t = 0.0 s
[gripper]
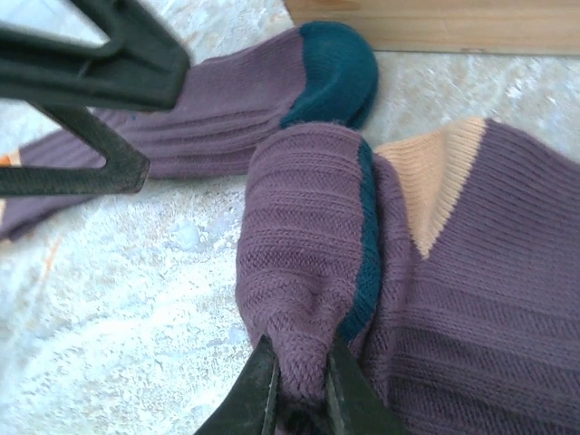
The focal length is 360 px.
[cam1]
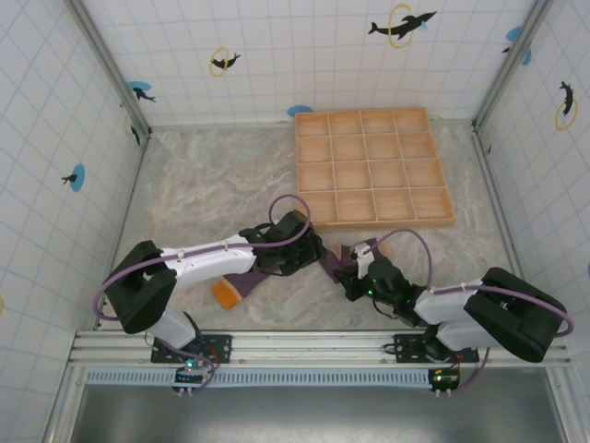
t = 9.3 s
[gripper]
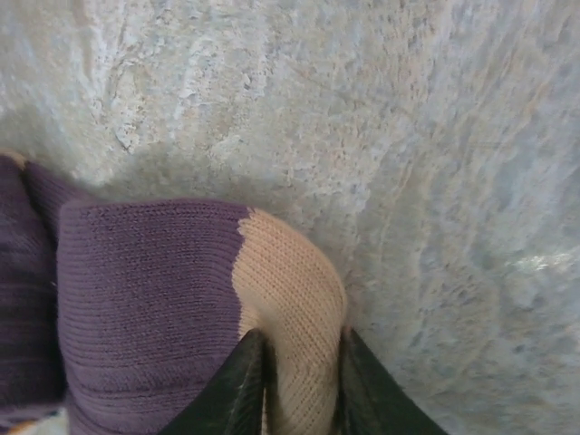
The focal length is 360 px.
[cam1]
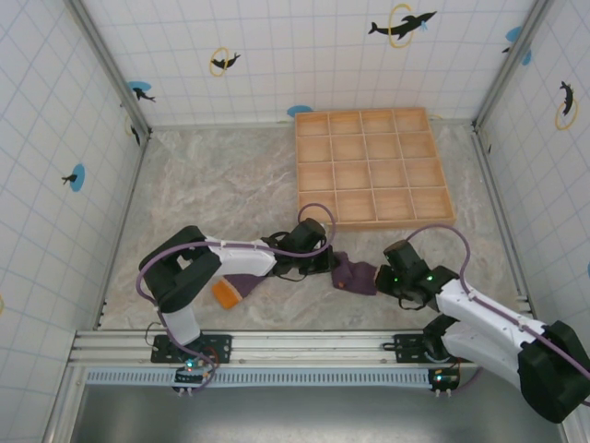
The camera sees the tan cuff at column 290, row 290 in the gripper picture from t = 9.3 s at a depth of 0.085 m.
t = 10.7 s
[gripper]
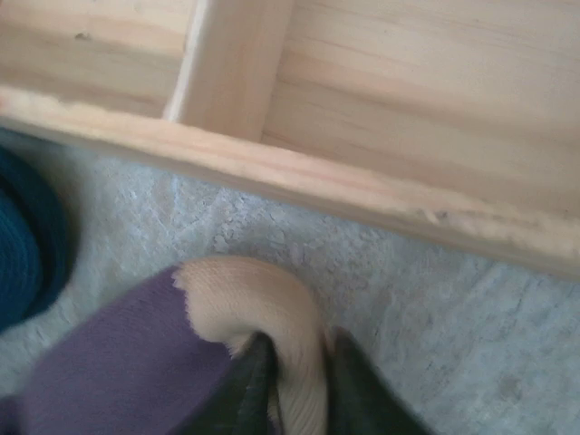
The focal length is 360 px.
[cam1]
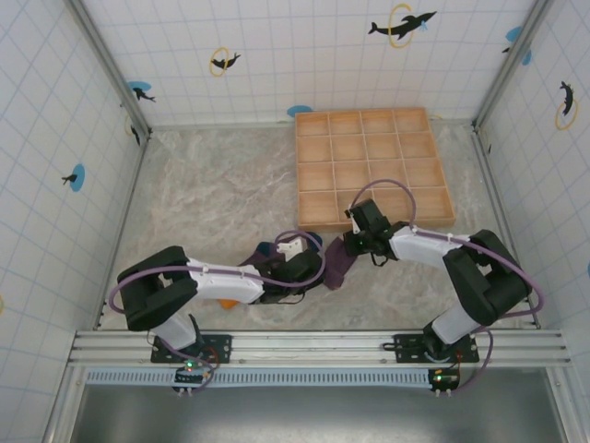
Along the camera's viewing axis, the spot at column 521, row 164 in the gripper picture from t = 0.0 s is 0.094 m out.
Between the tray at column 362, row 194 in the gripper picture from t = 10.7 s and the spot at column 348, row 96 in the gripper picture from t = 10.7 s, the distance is 0.059 m.
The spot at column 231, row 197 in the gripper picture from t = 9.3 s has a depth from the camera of 0.105 m.
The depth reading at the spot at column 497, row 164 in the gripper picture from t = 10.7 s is 0.096 m.
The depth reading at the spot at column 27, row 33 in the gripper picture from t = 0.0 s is 0.056 m.
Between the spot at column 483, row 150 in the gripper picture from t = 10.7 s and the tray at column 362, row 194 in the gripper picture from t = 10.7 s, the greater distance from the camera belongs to the spot at column 483, row 150 in the gripper picture from t = 10.7 s.
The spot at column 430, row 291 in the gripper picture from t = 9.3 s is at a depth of 0.087 m.
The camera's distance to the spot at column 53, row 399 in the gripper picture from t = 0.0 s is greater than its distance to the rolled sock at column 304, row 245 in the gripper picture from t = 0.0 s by 0.069 m.
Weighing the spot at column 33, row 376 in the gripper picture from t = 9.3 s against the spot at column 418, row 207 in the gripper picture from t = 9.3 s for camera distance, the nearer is the spot at column 418, row 207 in the gripper picture from t = 9.3 s.
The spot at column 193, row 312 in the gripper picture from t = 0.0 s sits 0.149 m from the camera.
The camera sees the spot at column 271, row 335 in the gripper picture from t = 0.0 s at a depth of 0.081 m.
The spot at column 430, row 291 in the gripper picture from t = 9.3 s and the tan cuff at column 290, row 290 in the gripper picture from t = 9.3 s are 0.035 m apart.
